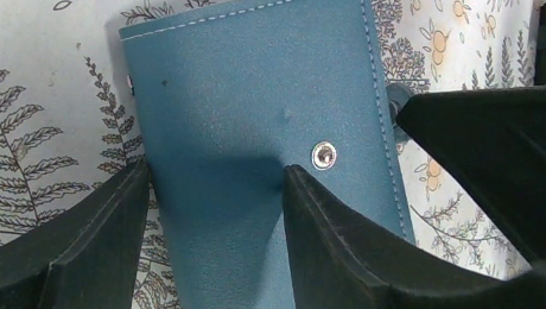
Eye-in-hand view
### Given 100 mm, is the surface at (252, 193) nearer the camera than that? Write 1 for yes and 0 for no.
0

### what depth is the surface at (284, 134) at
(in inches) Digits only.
6.0

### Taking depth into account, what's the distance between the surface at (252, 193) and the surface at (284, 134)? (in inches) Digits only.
0.8

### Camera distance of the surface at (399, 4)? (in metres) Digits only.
0.227

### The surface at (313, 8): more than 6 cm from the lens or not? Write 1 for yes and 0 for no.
1

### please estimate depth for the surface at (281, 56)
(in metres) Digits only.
0.148

